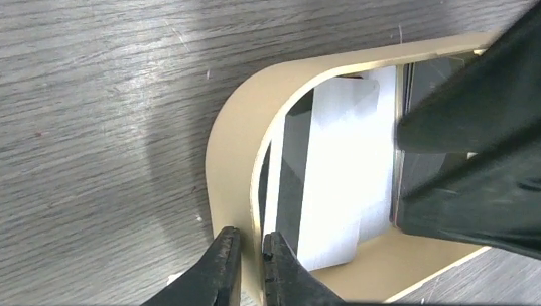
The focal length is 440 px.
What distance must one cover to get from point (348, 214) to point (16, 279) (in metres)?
0.135

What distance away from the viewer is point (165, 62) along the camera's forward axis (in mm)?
151

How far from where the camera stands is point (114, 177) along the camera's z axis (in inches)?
5.83

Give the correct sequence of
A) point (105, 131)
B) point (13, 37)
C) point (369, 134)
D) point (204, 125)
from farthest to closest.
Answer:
1. point (369, 134)
2. point (204, 125)
3. point (105, 131)
4. point (13, 37)

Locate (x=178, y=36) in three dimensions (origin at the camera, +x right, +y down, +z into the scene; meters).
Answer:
(-0.032, -0.040, 0.152)

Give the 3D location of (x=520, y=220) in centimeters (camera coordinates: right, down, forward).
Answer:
(7.0, 1.9, 12.2)

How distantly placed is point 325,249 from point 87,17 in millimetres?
133

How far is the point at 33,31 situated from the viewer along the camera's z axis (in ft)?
0.413

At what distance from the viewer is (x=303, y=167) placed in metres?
0.179

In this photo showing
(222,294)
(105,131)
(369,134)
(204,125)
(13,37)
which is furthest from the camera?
(369,134)

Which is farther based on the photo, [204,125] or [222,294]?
[204,125]

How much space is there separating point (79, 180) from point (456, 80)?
132 millimetres

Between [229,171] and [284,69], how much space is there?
0.042 m

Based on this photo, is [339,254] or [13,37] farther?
[339,254]

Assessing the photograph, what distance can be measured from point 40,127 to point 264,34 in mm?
87

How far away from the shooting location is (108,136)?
0.473ft

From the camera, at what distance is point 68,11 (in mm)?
130

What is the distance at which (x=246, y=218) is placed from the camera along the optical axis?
13.5cm

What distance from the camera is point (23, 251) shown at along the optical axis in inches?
5.32

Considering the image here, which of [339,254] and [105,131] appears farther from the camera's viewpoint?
[339,254]

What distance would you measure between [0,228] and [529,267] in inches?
15.59

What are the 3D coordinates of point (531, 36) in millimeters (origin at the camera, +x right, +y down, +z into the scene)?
(80, -36, 139)

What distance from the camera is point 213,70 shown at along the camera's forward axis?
162 millimetres
